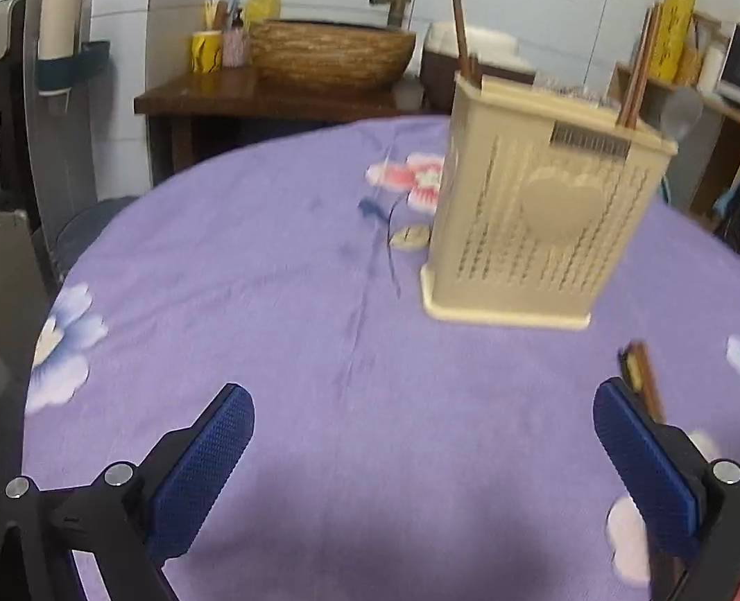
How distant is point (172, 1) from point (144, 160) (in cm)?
37.9

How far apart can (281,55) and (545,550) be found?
85.4 cm

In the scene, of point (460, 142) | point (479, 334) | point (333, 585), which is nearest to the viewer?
point (333, 585)

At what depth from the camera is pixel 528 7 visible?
965 mm

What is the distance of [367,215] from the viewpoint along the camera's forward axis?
0.39 metres

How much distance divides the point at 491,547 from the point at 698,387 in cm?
21.7

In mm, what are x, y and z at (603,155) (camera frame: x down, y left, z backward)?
(-82, -132, -206)

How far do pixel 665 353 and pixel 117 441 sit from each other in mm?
379

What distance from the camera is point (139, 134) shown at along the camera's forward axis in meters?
0.81

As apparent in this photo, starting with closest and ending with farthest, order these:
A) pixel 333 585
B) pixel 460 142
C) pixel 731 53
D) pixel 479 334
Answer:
pixel 333 585 → pixel 460 142 → pixel 479 334 → pixel 731 53

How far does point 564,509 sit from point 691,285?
32.8 cm

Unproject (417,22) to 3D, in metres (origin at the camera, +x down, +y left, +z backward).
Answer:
(-0.779, -0.113, -1.010)

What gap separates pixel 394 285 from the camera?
0.31 metres

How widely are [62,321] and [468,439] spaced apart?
0.27 m

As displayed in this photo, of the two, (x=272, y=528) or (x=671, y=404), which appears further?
(x=671, y=404)

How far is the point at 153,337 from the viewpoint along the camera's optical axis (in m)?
0.24

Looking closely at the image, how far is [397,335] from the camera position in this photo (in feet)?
0.90

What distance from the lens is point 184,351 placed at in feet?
0.79

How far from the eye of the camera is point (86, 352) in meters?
0.22

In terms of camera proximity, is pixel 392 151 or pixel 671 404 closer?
pixel 671 404

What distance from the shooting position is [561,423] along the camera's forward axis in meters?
0.23

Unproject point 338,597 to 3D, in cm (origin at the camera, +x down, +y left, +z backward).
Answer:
(12.5, 1.7, -14.7)

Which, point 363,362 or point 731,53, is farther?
point 731,53
